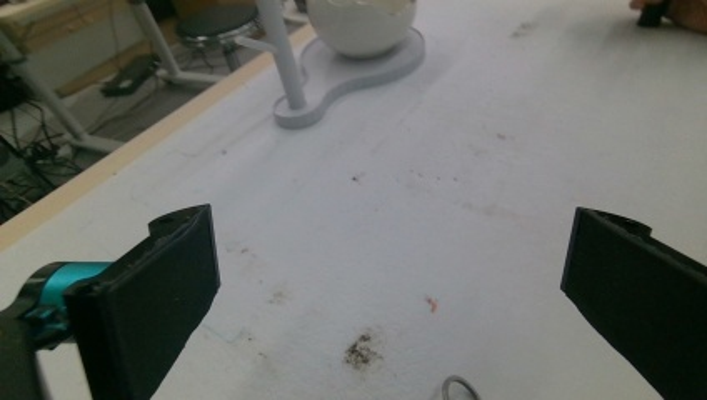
If you stretched a string from the point at [479, 382] straight to the point at [506, 124], how long would it be? Answer: Straight line: 253 mm.
Let me know the depth of the point at [437, 292]. Answer: Roughly 244 mm from the viewpoint.
whether the point at [506, 124] is farther from the viewer than the point at [477, 335]
True or false? Answer: True.
What's the distance between the point at [437, 292] and the point at [542, 15]? Answer: Around 486 mm.
Report the depth value at the point at [361, 272]. Answer: 263 mm, roughly.
If you measured straight from the point at [174, 17] to the point at [477, 335] with a ruler, what would you get? Answer: roughly 2580 mm
Say the depth of the point at [542, 15]. Answer: It's about 524 mm away.
distance from camera to the point at [174, 17]? Answer: It's 2186 mm away.
